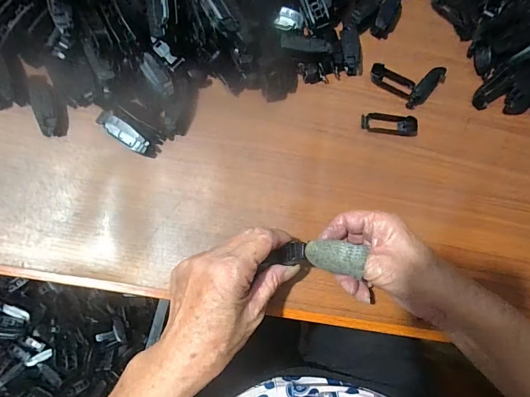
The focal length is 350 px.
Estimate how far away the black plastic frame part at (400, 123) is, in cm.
36.3
